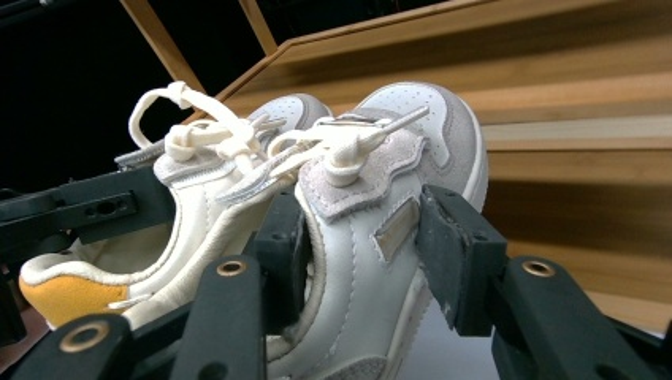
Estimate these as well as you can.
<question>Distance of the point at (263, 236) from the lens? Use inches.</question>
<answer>About 2.9 in.</answer>
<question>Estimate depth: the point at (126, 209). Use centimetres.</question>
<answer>11.1 cm from the camera.</answer>
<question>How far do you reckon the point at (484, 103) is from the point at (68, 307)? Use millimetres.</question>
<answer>The distance is about 207 mm.</answer>
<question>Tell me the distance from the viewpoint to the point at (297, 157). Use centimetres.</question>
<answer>Depth: 11.2 cm.</answer>
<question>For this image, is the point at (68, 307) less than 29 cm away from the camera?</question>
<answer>yep</answer>
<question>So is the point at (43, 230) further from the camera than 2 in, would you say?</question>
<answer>yep</answer>
